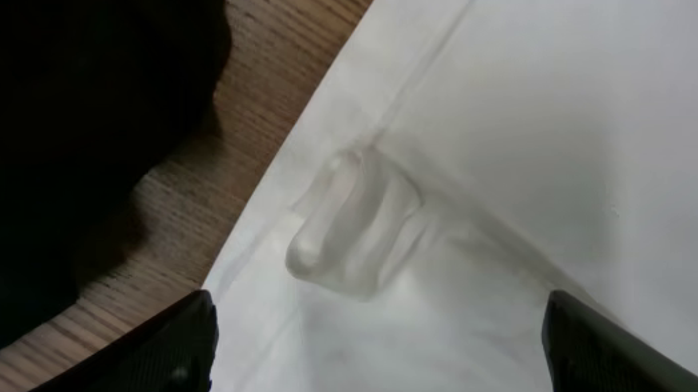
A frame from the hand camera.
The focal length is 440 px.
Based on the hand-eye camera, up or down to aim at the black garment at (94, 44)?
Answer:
up
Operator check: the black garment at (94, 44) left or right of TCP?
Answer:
left
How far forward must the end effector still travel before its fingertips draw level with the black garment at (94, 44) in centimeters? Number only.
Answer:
4.3
